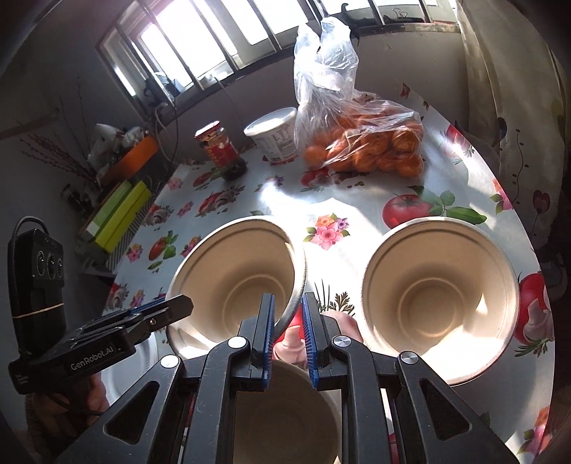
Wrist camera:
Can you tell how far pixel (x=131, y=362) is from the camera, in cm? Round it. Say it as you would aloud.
twenty-six centimetres

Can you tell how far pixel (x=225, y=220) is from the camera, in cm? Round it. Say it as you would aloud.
thirty-eight centimetres

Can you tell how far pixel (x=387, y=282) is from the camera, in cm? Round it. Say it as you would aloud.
sixteen centimetres

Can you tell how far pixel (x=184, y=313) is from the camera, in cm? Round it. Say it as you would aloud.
sixteen centimetres

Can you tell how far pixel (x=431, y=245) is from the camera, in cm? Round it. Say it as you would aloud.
sixteen centimetres

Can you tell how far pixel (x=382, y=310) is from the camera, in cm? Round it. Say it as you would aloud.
sixteen centimetres

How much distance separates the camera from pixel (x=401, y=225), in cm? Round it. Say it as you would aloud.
sixteen centimetres

